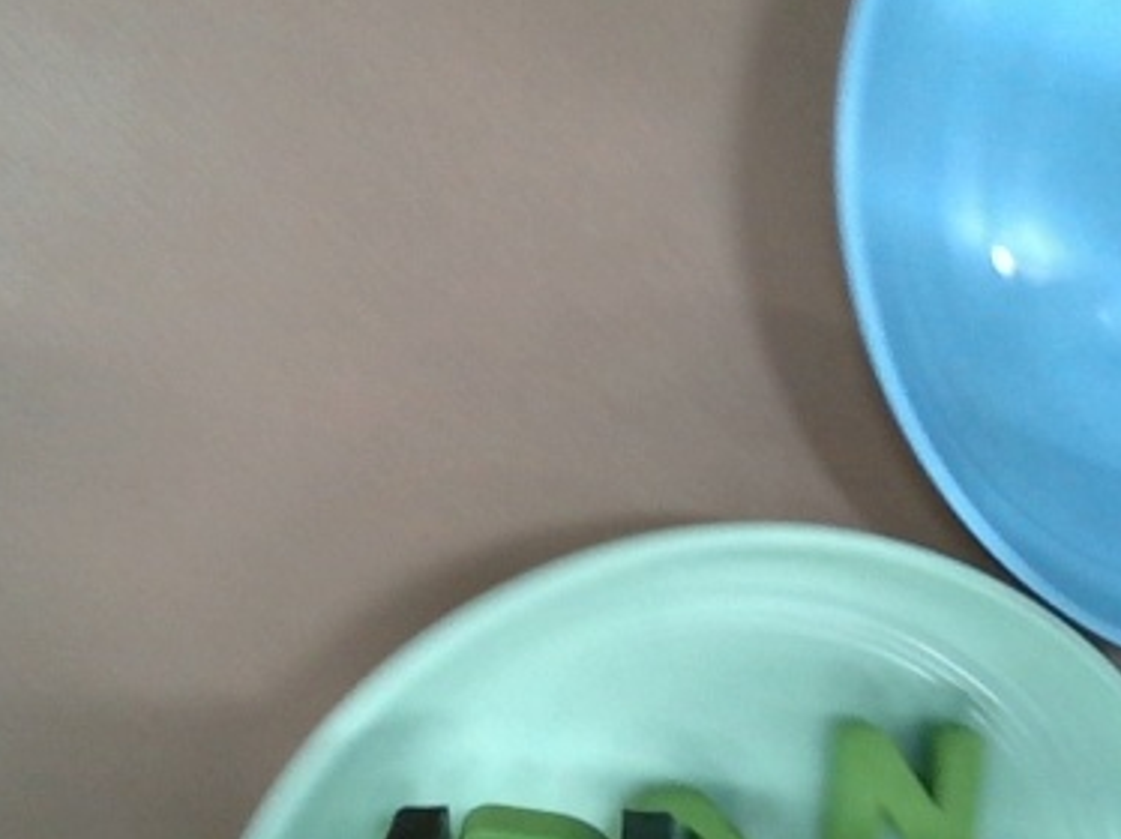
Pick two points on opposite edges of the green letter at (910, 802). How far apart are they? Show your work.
Physical span ≈ 2.9 cm
Endpoints: (826, 800), (976, 805)
Apparent span = √((976 − 826)² + (805 − 800)²) = 150 px
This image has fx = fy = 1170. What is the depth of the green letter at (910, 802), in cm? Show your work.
Distance from the camera = focal length × physical span ÷ apparent span = 1170 × 2.9 ÷ 150 = 22.6 cm
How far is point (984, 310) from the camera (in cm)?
22.3
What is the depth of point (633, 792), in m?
0.220
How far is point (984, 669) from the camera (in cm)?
22.3
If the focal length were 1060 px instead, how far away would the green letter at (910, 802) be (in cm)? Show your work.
Distance from the camera = focal length × physical span ÷ apparent span = 1060 × 2.9 ÷ 150 = 20.5 cm
